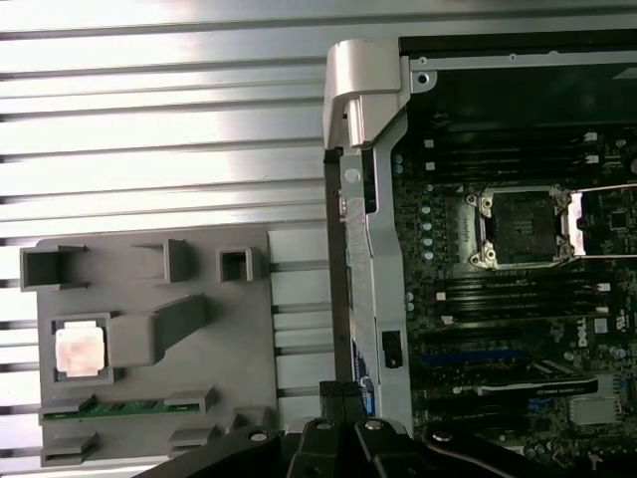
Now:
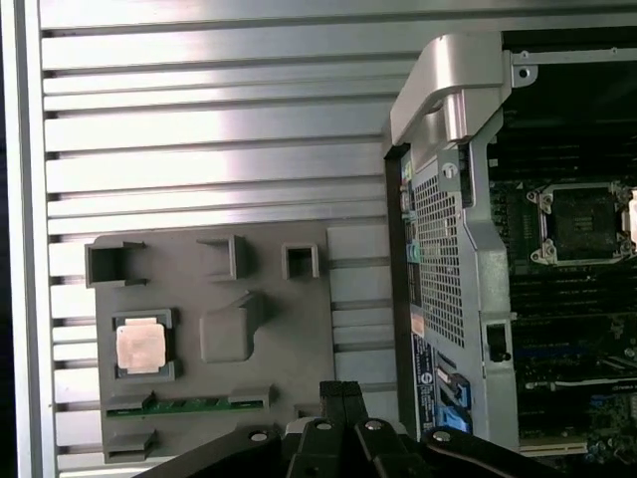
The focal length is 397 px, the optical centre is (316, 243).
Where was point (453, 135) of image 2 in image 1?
[355, 141]
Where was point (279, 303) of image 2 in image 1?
[219, 306]
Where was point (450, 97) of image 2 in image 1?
[352, 102]
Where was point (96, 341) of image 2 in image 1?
[37, 344]
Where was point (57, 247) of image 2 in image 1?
[2, 250]
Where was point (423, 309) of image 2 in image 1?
[354, 313]
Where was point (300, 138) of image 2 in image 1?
[242, 142]
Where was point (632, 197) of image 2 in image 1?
[571, 201]
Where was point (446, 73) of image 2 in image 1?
[346, 79]
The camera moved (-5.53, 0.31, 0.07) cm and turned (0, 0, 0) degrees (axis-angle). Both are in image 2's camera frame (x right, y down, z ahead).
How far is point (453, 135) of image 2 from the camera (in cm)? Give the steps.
In image 1: (355, 141)
Lens distortion: small
Corrected for the turn = (355, 141) rotated by (0, 0, 0) degrees = (355, 141)
Disparity in x = 355 − 453 = -98 px
Pixels from centre = 355 − 316 = 39 px
Depth = (focal length × move right − pixels from centre × move ahead) ÷ disparity = (397 × (-5.53) − 39 × 0.07) ÷ (-98) = (-2195.41 − 2.73) ÷ (-98) = -2198.14 ÷ (-98) = 22.4 cm
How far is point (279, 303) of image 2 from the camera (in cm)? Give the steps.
In image 1: (219, 306)
Lens distortion: small
Corrected for the turn = (219, 306) rotated by (0, 0, 0) degrees = (219, 306)
Disparity in x = 219 − 279 = -60 px
Pixels from centre = 219 − 316 = -97 px
Depth = (focal length × move right − pixels from centre × move ahead) ÷ disparity = (397 × (-5.53) − (-97) × 0.07) ÷ (-60) = (-2195.41 − (-6.79)) ÷ (-60) = -2188.62 ÷ (-60) = 36.5 cm
